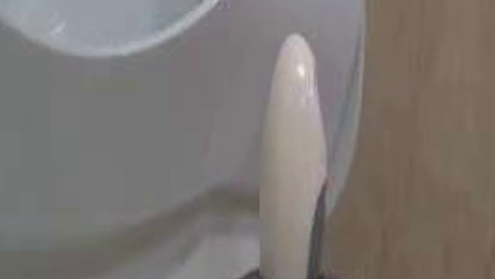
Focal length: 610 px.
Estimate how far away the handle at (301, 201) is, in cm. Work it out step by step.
True size ~ 2.1 cm
Edge pixels: (260, 201), (325, 201)
Size in the image = 325 - 260 = 65 px
Depth = focal length * true size / size in the image = 610 * 2.1 / 65 = 19.7 cm
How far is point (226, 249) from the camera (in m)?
0.336
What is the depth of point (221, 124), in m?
0.309
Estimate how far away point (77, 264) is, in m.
0.291
